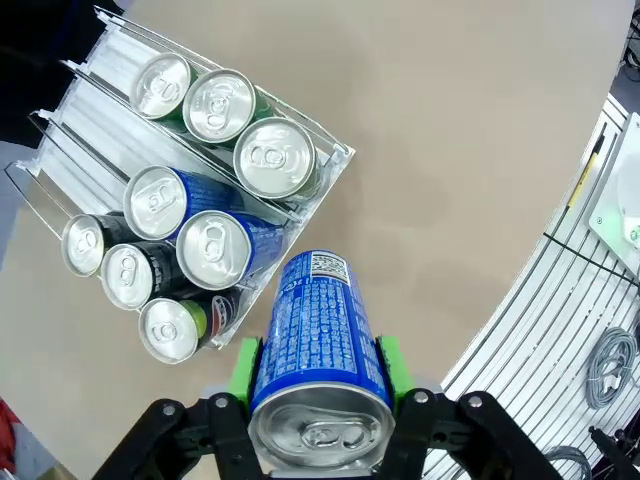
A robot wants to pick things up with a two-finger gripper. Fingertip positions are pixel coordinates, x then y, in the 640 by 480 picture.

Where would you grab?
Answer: [[203, 158], [259, 75]]

